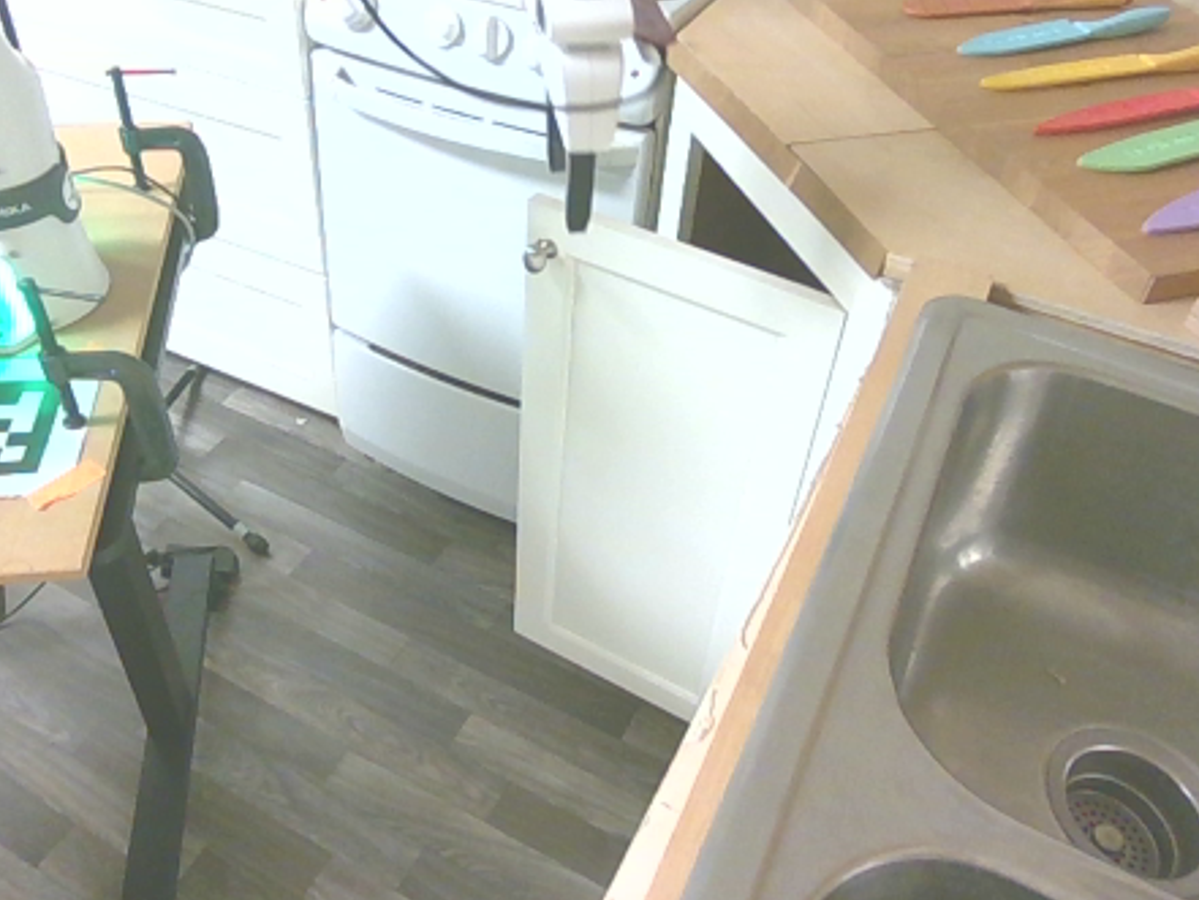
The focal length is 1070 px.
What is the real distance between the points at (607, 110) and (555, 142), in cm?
17.3
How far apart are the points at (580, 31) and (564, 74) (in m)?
0.03
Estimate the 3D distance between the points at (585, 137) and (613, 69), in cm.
5.3
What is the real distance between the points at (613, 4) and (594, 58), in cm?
4.2
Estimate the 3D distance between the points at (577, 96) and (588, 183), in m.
0.11
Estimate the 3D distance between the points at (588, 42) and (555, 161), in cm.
21.3
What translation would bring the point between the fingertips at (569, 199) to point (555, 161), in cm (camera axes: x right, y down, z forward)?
-1.2, -3.7, 2.1
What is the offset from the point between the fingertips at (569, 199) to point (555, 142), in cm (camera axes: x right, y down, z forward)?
-1.2, -5.2, 0.9
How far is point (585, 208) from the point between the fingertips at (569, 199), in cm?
5.6
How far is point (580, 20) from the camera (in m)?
0.76
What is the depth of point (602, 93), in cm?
77.1
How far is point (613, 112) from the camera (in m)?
0.78
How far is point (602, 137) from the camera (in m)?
0.79
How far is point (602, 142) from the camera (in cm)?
79.2
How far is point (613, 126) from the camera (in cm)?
78.6
